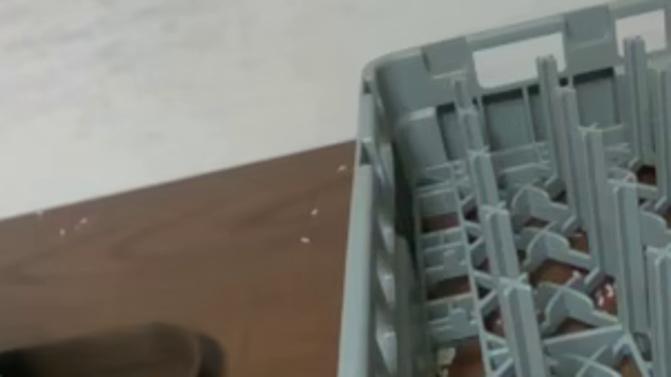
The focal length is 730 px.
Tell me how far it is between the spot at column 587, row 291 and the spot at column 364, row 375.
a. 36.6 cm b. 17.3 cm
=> b. 17.3 cm
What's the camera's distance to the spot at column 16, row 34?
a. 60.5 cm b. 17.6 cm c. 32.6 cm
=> a. 60.5 cm
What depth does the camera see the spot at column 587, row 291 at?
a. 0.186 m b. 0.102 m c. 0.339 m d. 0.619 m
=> c. 0.339 m
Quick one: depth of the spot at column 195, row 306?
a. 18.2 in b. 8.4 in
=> a. 18.2 in
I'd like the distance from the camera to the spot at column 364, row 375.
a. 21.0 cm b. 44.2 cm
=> a. 21.0 cm
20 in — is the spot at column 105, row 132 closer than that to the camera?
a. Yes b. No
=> b. No
